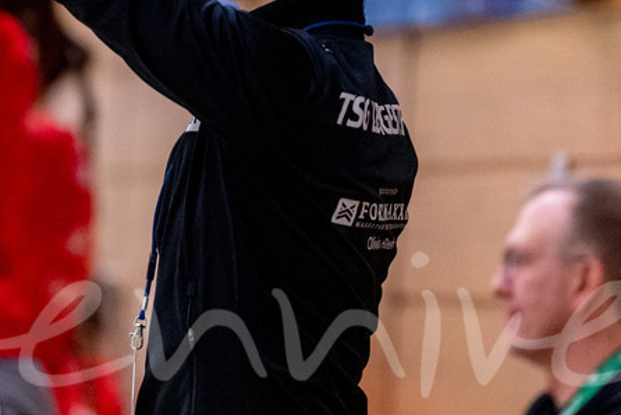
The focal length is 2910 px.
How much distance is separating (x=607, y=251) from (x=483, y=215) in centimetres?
159

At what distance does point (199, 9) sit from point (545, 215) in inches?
91.5

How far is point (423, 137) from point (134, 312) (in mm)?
1725

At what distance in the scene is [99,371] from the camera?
288 inches

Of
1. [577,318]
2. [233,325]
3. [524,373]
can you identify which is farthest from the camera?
[524,373]

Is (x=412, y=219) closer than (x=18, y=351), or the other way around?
(x=18, y=351)

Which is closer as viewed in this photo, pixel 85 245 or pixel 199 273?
pixel 199 273

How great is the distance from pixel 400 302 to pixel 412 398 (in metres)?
0.27

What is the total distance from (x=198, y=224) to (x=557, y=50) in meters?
3.26

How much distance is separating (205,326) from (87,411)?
144 inches

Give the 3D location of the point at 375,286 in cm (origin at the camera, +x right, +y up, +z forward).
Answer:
(8, -9, 347)

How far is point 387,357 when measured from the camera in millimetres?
7217

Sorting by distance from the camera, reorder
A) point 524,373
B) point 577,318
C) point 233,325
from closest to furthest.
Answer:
point 233,325 → point 577,318 → point 524,373

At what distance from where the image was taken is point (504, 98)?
22.0ft

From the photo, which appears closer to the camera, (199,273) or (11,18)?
(199,273)

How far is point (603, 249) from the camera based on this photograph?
5193 mm

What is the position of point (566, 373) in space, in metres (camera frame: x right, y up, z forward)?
(0.45, -0.29, 5.19)

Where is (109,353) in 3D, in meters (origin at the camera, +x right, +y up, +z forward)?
(-0.55, -0.40, 8.03)

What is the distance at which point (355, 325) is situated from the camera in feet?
11.1

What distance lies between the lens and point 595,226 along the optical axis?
17.2 ft

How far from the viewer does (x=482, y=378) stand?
6.63 m

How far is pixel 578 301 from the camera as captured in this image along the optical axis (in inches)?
205

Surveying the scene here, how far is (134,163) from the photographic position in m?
9.55
